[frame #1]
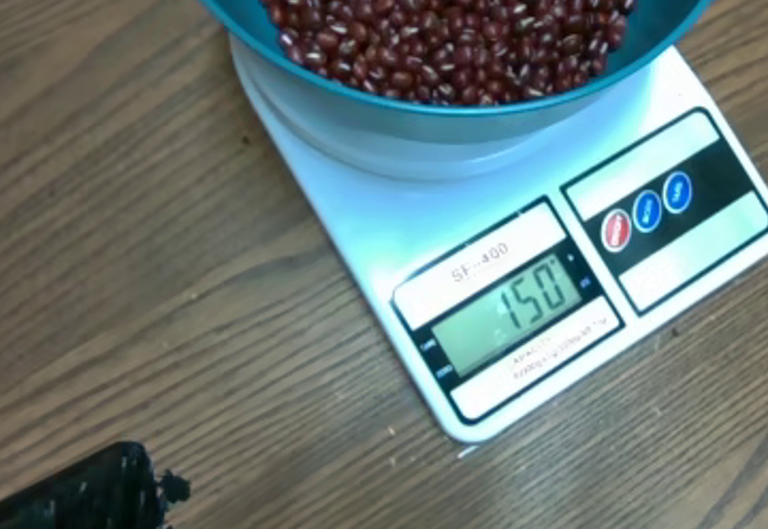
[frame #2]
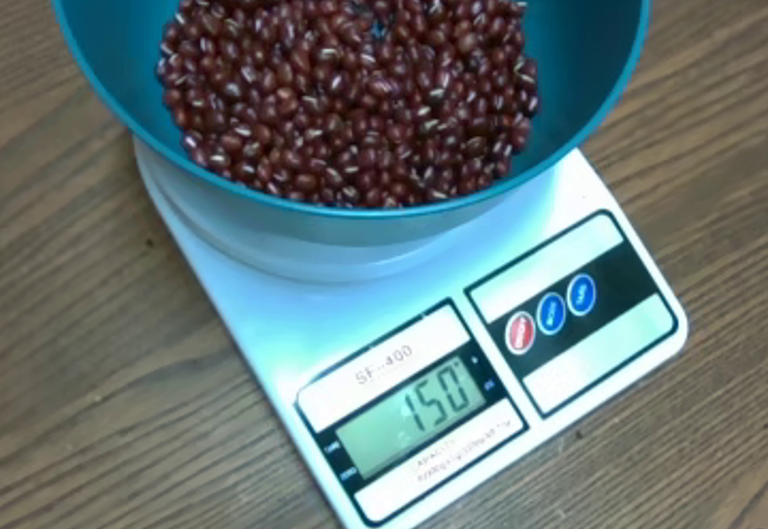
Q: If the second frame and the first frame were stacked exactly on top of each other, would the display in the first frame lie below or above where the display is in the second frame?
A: above
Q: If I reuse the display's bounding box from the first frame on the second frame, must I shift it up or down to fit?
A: down
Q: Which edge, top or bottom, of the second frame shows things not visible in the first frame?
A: top
